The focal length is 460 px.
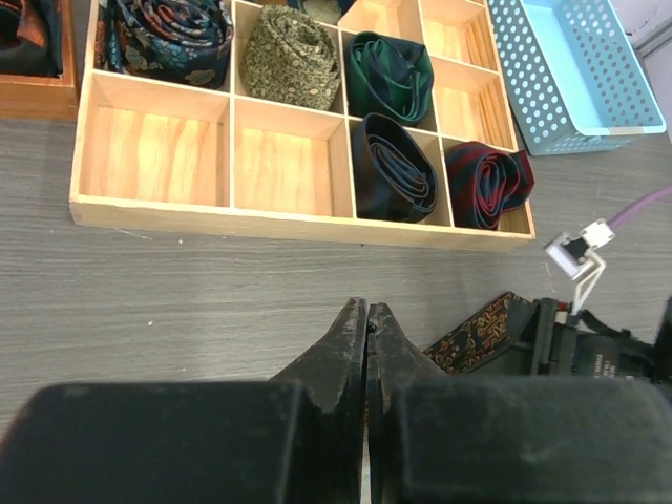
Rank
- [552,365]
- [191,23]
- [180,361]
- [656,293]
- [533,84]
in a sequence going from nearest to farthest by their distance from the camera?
1. [552,365]
2. [180,361]
3. [191,23]
4. [533,84]
5. [656,293]

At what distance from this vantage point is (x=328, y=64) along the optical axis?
0.41 metres

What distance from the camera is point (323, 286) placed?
17.05 inches

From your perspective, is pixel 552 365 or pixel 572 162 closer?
pixel 552 365

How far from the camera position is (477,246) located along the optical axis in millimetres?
495

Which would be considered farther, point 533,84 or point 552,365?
point 533,84

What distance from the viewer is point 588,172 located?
0.64 metres

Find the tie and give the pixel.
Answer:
(475, 334)

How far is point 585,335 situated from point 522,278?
203 millimetres

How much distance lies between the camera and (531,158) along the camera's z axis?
598 mm

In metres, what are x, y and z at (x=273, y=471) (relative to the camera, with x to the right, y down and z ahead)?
(-0.004, 0.015, 0.032)

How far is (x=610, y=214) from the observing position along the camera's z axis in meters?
0.63

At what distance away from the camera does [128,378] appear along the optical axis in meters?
0.35

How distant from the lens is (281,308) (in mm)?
411

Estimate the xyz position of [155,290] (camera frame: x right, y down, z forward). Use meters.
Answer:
(-0.145, 0.031, 0.379)

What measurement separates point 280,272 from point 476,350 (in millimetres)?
205

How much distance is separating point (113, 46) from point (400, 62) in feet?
0.86

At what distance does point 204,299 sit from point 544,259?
40.5 cm
